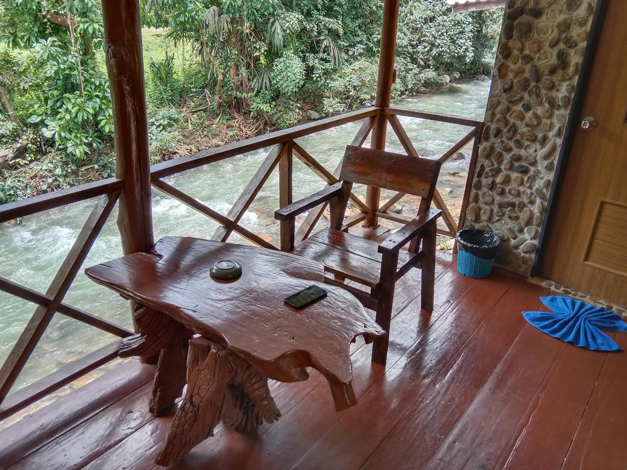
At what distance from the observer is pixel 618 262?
9.15ft

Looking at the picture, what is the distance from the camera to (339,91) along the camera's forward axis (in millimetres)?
9562

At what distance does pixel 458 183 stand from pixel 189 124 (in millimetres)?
4887

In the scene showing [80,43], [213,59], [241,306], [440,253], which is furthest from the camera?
[213,59]

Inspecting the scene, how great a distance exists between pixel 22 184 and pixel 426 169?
583cm

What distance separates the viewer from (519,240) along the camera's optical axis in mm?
3117

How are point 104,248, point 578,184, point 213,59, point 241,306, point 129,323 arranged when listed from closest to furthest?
point 241,306
point 578,184
point 129,323
point 104,248
point 213,59

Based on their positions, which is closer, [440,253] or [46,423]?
[46,423]

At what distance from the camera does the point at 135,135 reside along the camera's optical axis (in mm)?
1952

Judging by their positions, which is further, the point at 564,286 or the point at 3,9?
the point at 3,9

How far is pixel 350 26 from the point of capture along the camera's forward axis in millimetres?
9883

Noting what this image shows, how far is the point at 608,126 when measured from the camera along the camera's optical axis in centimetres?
264

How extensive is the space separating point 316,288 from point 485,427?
971 mm

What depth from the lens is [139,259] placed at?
6.15ft

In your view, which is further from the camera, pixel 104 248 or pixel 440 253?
pixel 104 248

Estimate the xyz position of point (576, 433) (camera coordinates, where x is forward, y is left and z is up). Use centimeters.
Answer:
(199, -108, -82)

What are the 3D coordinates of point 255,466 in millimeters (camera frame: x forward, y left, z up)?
(1791, 216, -855)

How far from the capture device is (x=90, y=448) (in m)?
1.85

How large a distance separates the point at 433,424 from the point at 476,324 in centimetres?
84

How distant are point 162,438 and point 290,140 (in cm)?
166

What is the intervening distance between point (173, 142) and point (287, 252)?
644 cm

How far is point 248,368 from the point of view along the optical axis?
65.2 inches

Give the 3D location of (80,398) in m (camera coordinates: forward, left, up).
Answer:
(2.09, 1.01, -0.71)
